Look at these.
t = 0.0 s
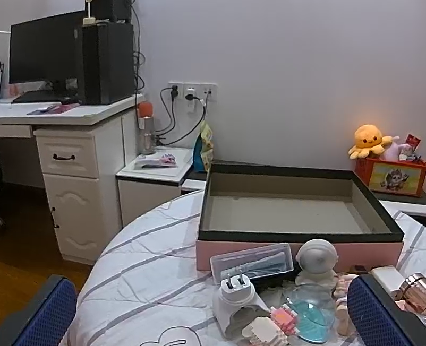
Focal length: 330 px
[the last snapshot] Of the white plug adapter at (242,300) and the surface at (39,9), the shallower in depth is the white plug adapter at (242,300).
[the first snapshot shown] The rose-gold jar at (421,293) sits 0.30 meters from the camera.
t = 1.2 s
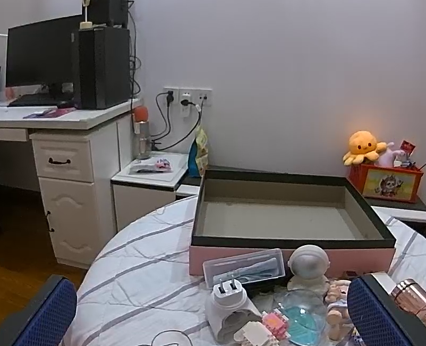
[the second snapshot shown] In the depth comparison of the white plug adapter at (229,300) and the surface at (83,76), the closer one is the white plug adapter at (229,300).
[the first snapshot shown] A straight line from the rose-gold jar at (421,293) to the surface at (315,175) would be 0.33 meters long.
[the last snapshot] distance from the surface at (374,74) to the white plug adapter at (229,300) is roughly 1.46 meters
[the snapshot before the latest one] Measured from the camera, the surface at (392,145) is 1.32 meters away.
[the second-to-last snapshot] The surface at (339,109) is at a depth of 1.48 meters.
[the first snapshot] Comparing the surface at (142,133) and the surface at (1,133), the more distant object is the surface at (142,133).
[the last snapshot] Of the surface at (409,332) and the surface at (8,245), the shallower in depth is the surface at (409,332).
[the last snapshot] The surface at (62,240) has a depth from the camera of 1.40 meters.
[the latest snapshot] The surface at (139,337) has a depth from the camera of 0.30 meters.
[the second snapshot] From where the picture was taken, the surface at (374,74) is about 1.40 meters away.
